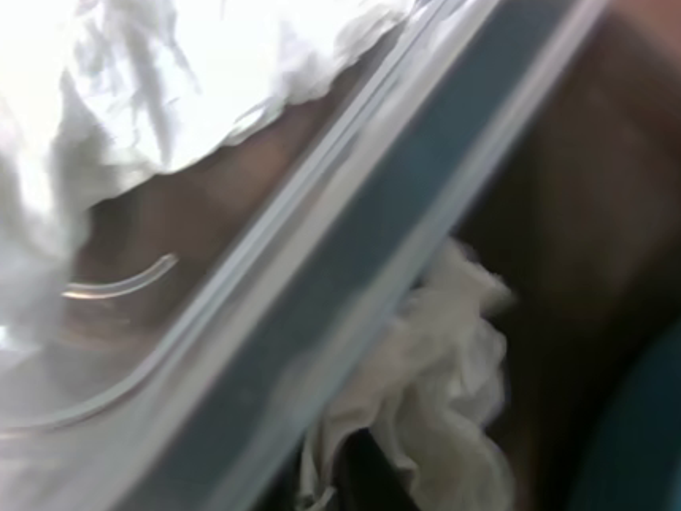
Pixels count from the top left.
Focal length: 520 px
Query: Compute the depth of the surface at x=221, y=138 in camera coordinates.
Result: About 11.1 cm.
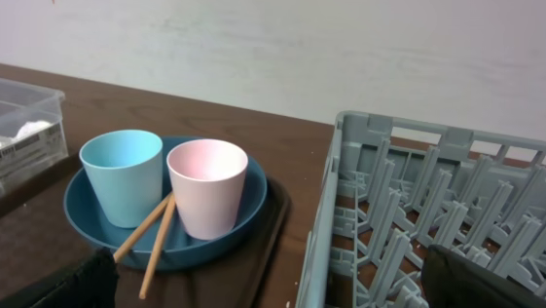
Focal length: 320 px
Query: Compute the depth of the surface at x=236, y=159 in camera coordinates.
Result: About 31.1 cm.
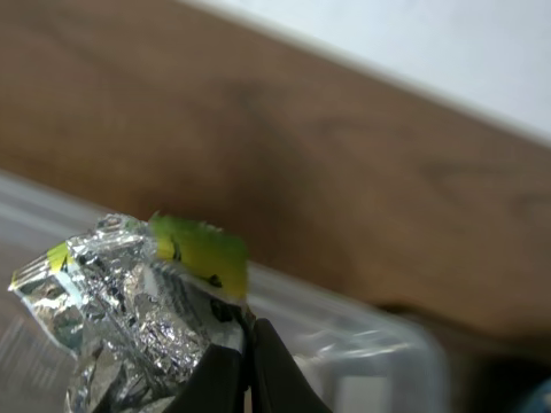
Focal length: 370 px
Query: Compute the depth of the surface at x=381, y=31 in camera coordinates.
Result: About 35.8 cm.
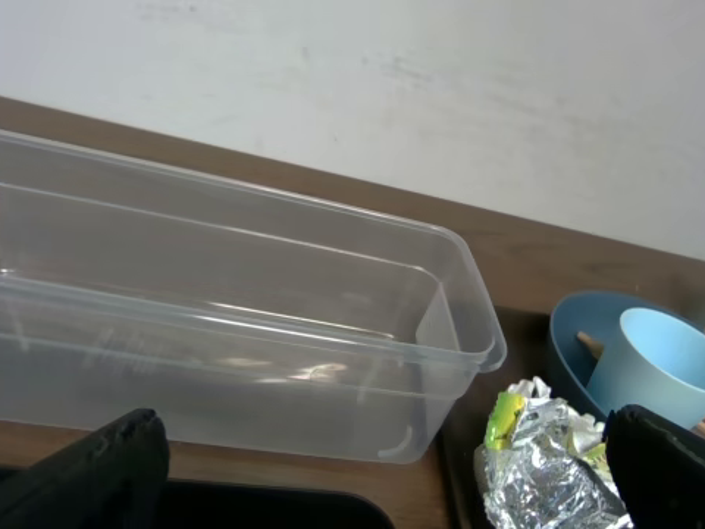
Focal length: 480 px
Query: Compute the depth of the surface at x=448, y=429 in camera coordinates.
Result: About 30.3 cm.
